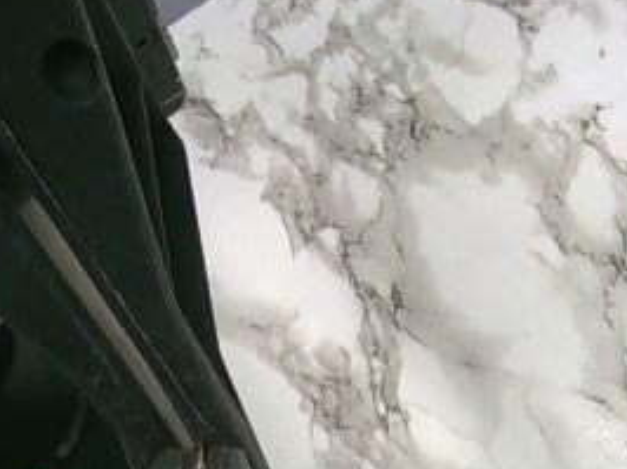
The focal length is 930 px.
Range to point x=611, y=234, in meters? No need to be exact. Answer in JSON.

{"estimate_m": 0.39}

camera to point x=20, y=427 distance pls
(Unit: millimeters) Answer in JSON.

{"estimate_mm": 393}

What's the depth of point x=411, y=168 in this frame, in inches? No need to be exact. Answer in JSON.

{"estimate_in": 18}

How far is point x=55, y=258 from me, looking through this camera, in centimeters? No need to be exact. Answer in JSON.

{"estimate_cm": 14}

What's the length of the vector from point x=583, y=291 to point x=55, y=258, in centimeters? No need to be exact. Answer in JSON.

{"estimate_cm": 28}

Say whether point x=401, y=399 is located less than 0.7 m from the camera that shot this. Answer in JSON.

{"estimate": true}

